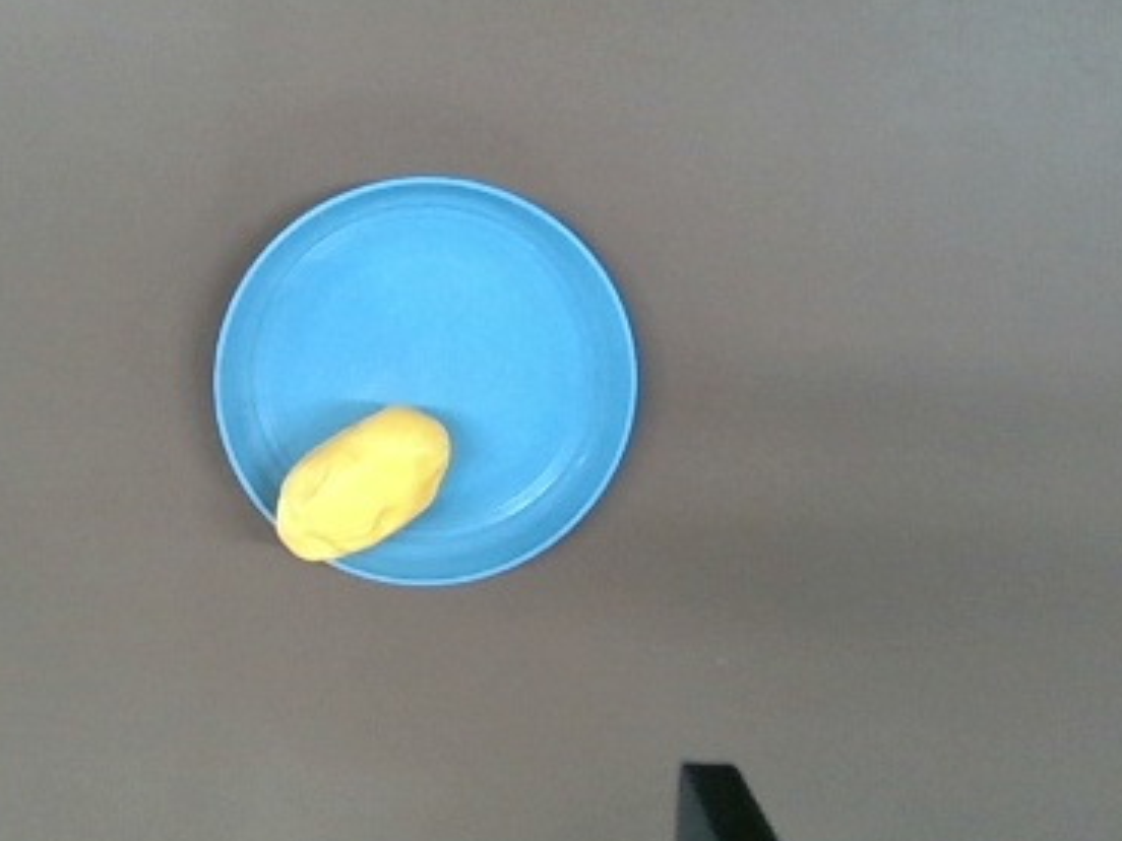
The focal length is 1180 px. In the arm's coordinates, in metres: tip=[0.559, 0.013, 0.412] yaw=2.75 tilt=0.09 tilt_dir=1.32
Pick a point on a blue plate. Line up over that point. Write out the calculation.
Blue plate: at (443, 297)
Going straight down, the gripper lands at: (377, 307)
Error right in the image ≈ 0.032 m
Error up in the image ≈ 0.004 m
Image right, in the arm's axes = (cos(yaw), sin(yaw)) = (cos(2.75), sin(2.75)) = (-0.924, 0.382)
Image up, in the arm's axes = (-sin(yaw), cos(yaw)) = (-0.382, -0.924)
Move = error right · image right + error up · image up = 0.032 · (-0.924, 0.382) + 0.004 · (-0.382, -0.924) = (-0.031, 0.009) m
New position = tip + move = (0.559, 0.013) + (-0.031, 0.009) = (0.528, 0.022) m
Distance to move = √((-0.031)² + 0.009²) = 0.032 m
Lined up before the move (within 0.02 m)? 0.032 ≥ 0.02, so no
